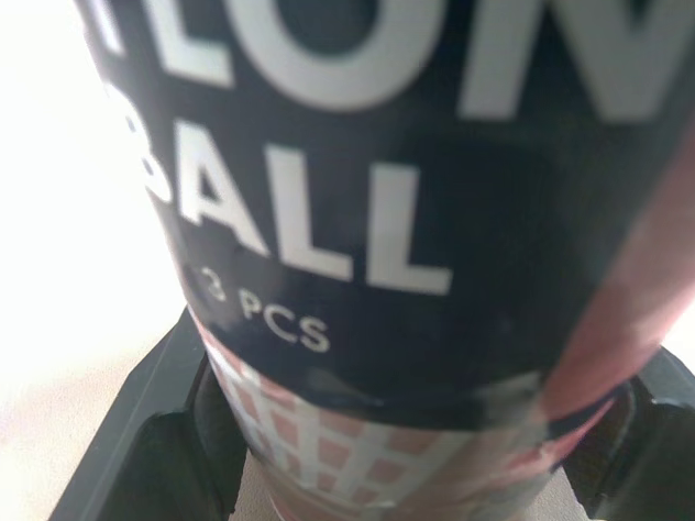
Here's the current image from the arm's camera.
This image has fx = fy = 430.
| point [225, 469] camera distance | 65 millimeters |
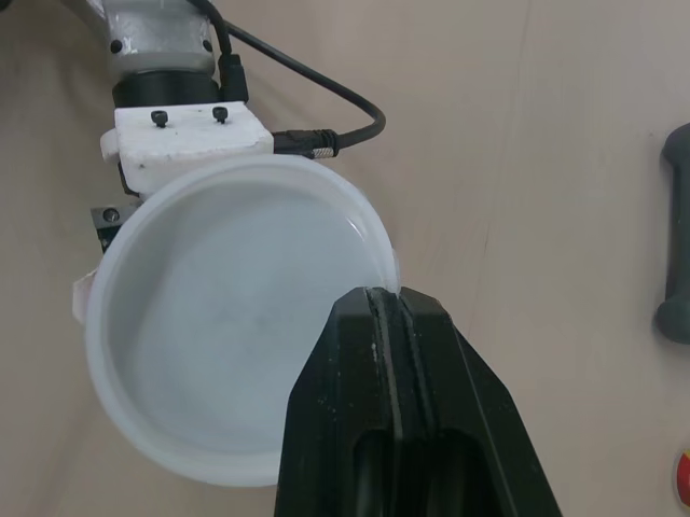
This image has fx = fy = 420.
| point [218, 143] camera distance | 149 millimeters |
